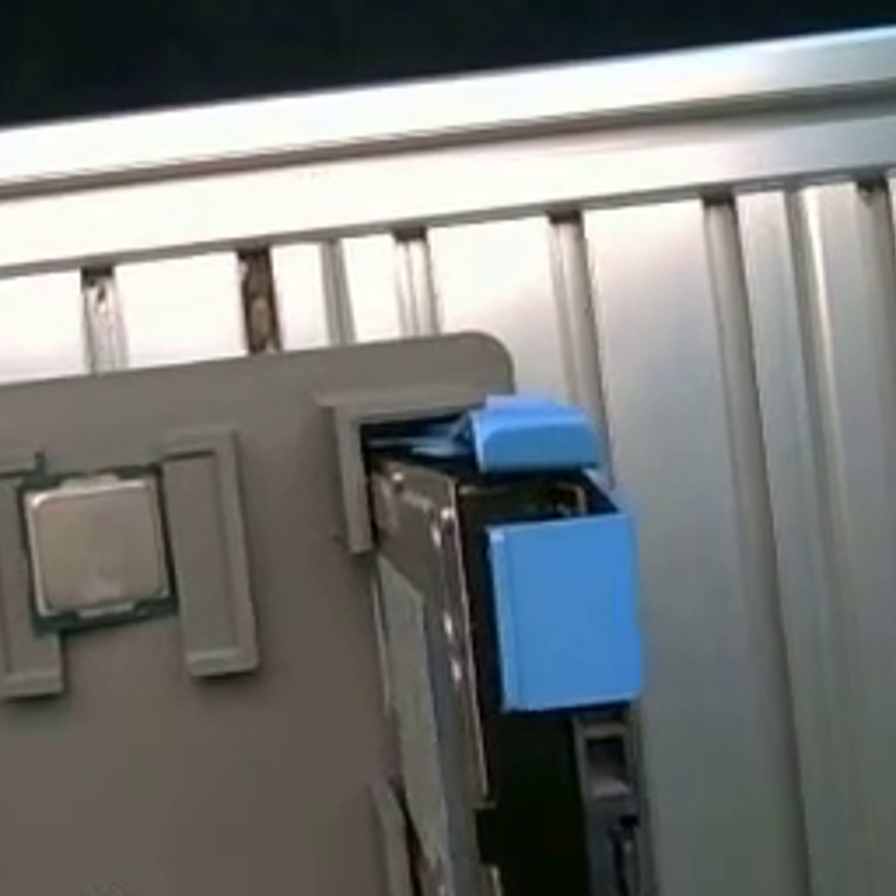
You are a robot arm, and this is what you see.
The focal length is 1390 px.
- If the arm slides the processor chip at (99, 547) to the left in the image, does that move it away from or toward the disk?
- away from
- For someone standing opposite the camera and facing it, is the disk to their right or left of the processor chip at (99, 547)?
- left
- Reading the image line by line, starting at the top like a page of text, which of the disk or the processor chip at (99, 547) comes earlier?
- the processor chip
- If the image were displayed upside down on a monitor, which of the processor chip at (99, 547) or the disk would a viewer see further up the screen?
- the disk
